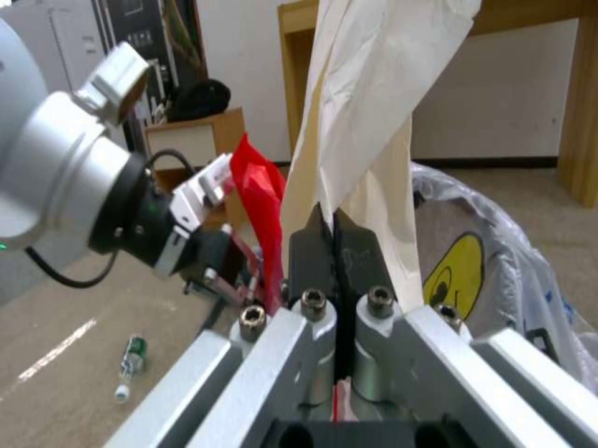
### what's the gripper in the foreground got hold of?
a crumpled whitish sheet, maybe paper

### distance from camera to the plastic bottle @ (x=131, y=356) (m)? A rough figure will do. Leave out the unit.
0.8

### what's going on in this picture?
a gripper holds up a pale crumpled sheet while another robot arm beside it has something red at its end, with a small bottle on the floor and a plastic-lined bin nearby.

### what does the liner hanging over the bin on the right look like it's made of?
thin clear plastic

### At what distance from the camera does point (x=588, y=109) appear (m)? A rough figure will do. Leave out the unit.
1.3

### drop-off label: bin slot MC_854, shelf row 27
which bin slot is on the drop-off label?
the bin slot is MC_854.

